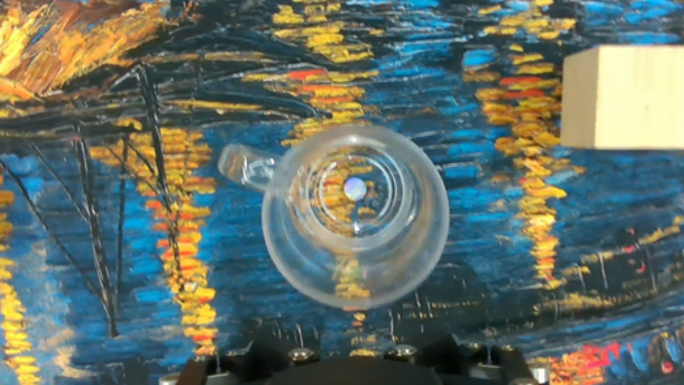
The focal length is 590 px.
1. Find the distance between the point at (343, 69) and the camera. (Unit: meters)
0.404
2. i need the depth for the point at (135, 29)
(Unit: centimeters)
40.4
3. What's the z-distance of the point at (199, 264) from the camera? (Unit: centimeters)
42.1
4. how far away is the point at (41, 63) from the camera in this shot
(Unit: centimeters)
40.7
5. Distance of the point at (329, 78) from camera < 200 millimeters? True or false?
False.
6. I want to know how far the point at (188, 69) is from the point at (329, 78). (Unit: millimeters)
96
